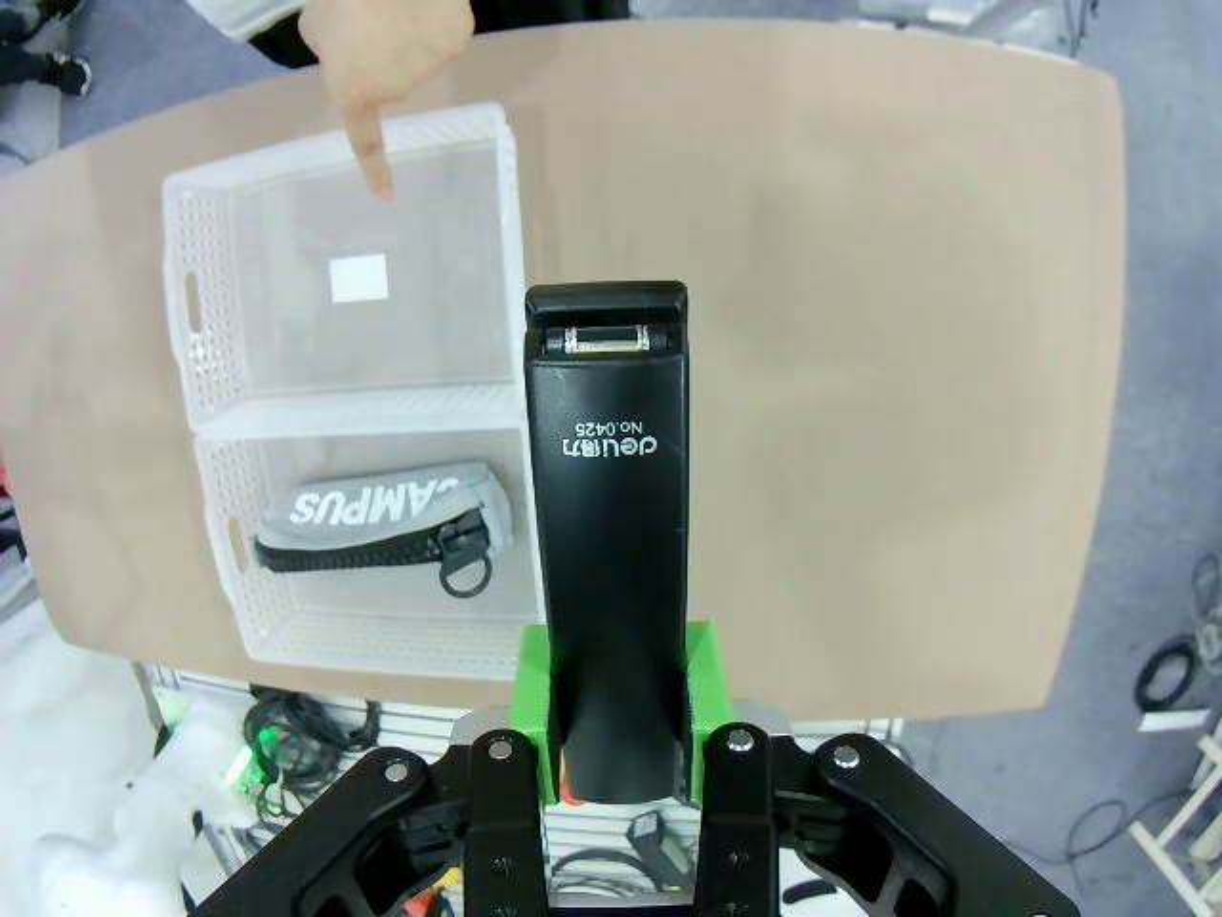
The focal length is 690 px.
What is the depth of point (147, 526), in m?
0.610
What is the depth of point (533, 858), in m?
0.079
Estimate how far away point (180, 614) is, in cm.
64.3
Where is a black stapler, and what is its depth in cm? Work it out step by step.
Pixel: (608, 516)
Edges: (539, 543), (686, 541)
Size in the image = sqrt((686 - 539)**2 + (543 - 541)**2) = 147 px
Real size ~ 2.4 cm
Distance from the camera = focal length * real size / size in the image = 690 * 2.4 / 147 = 11.3 cm
